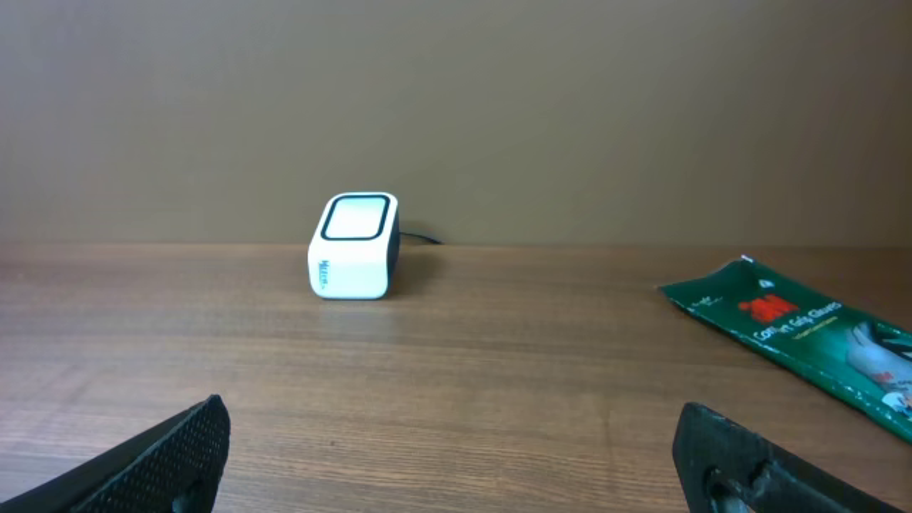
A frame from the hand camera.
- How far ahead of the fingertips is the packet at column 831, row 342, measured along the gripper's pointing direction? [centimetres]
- 25.6 cm
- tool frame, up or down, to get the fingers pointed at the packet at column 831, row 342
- down
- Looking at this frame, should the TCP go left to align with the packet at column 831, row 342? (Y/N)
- N
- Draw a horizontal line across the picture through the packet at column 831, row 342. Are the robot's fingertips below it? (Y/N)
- Y
